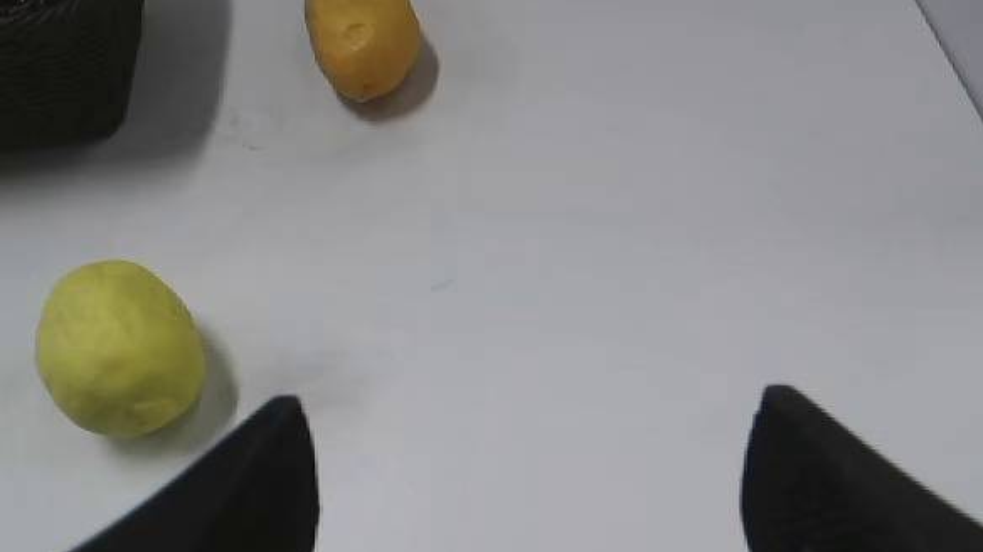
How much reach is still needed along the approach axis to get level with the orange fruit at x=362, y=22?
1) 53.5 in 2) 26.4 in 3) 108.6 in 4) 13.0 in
4

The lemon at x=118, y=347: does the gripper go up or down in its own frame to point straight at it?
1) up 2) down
2

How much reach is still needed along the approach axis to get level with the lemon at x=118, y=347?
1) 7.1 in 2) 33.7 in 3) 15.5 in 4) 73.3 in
1

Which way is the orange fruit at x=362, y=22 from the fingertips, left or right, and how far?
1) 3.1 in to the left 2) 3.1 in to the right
1

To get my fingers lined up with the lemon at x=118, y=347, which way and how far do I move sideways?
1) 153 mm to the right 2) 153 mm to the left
2

